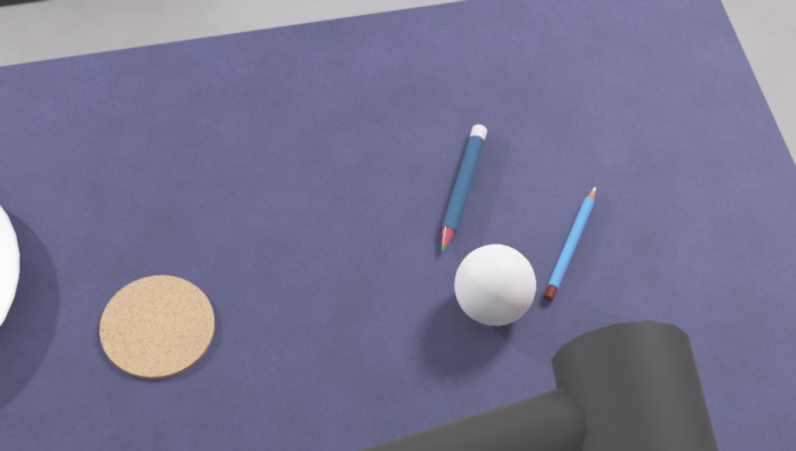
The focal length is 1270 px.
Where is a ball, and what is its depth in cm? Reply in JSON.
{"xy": [495, 285], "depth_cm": 101.4}
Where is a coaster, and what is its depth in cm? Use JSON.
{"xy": [157, 327], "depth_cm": 105.1}
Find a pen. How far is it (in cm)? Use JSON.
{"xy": [569, 247], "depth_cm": 109.7}
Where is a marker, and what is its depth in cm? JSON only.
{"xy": [463, 184], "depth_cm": 112.3}
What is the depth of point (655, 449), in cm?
68.1
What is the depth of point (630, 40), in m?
1.234
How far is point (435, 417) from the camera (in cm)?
102.0
